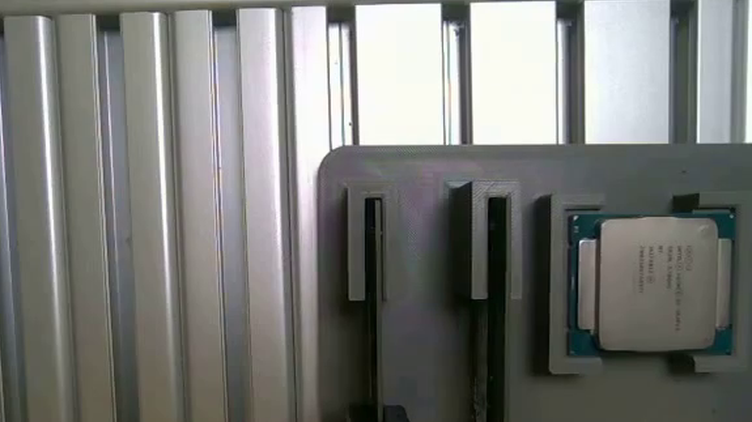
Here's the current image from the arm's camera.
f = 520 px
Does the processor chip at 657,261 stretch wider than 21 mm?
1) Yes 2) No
1
